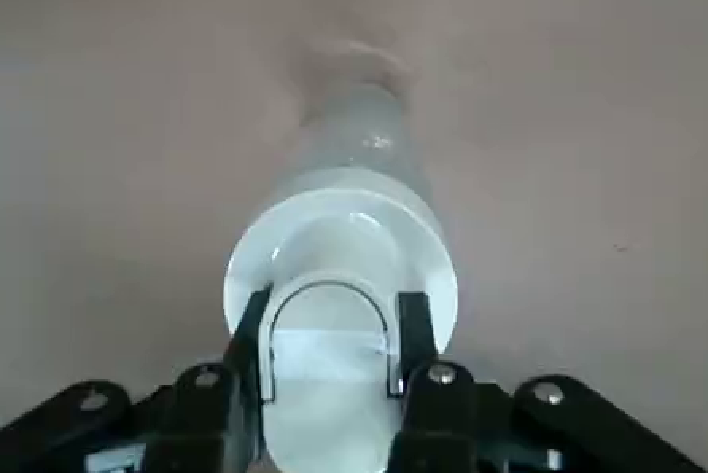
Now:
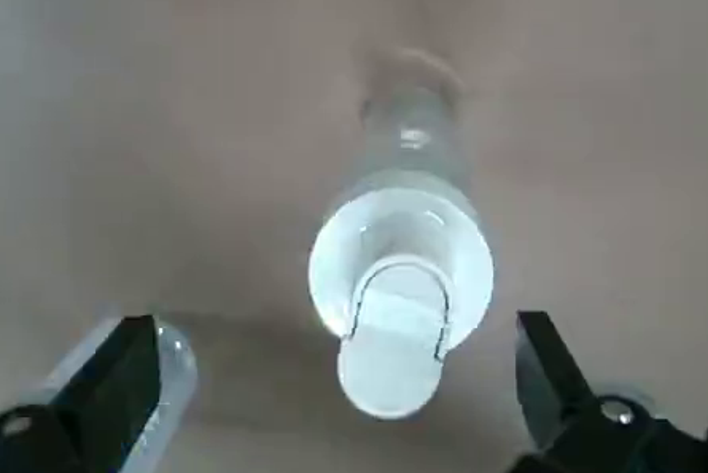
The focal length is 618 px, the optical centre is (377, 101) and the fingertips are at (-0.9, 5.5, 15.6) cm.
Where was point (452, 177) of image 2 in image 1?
[388, 168]
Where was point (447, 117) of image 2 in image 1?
[395, 107]
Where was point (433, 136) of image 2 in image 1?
[379, 134]
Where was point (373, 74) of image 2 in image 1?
[305, 79]
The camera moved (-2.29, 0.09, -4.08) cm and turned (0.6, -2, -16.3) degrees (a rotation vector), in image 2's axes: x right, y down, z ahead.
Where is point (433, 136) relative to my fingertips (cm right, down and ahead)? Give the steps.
In image 1: (379, 134)
Lens distortion: small
With the camera's turn undone = (379, 134) rotated by (-0.6, 2, 16.3) degrees = (390, 143)
Parallax in x = 390 − 433 = -43 px
Pixels from centre = 390 − 377 = 13 px
Depth = (focal length × move right − pixels from centre × move ahead) / parallax = (618 × (-2.29) − 13 × (-4.08)) / (-43) = (-1415.22 − (-53.04)) / (-43) = -1362.18 / (-43) = 31.7 cm
Right of the camera = (x − centre x) × depth / focal length = (433 − 377) × 31.7 / 618 = 2.9 cm
Down from the camera = (y − centre y) × depth / focal length = (136 − 101) × 31.7 / 618 = 1.8 cm
From the fingertips = (right, down, depth) − fingertips = (2.9, 1.8, 31.7) − (-0.9, 5.5, 15.6) = (3.8, -3.7, 16.1) cm
If I closed now, would that point be between the fingertips? no
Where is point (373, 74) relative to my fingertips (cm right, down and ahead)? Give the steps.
In image 1: (305, 79)
Lens distortion: small
With the camera's turn undone = (305, 79) rotated by (-0.6, 2, 16.3) degrees = (335, 69)
Parallax in x = 335 − 373 = -38 px
Pixels from centre = 335 − 377 = -42 px
Depth = (focal length × move right − pixels from centre × move ahead) / parallax = (618 × (-2.29) − (-42) × (-4.08)) / (-38) = (-1415.22 − 171.36) / (-38) = -1586.58 / (-38) = 41.8 cm
Right of the camera = (x − centre x) × depth / focal length = (373 − 377) × 41.8 / 618 = -0.3 cm
Down from the camera = (y − centre y) × depth / focal length = (74 − 101) × 41.8 / 618 = -1.8 cm
From the fingertips = (right, down, depth) − fingertips = (-0.3, -1.8, 41.8) − (-0.9, 5.5, 15.6) = (0.6, -7.3, 26.2) cm
If I closed now, would that point be between the fingertips? no
